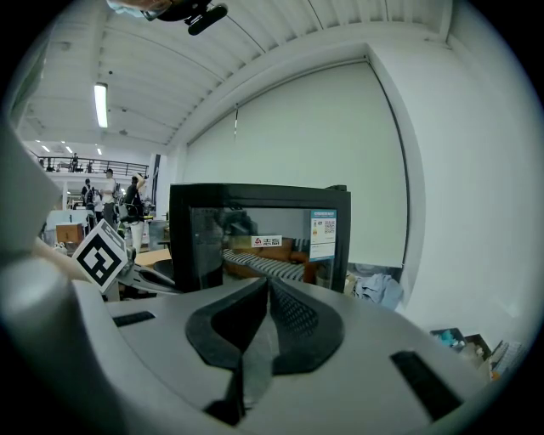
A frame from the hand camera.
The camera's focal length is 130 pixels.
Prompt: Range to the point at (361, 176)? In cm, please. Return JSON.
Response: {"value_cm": 83.7}

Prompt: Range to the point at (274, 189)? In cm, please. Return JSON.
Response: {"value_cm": 24.5}

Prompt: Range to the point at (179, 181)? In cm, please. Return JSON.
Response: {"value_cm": 252.5}

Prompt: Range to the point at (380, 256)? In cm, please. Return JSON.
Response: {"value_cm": 78.3}

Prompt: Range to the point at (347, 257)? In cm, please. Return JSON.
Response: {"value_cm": 28.0}

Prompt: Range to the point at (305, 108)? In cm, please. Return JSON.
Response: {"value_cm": 102.9}

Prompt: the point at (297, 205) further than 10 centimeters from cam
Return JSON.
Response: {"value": true}

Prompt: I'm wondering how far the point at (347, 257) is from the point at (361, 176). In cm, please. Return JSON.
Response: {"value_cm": 84.3}

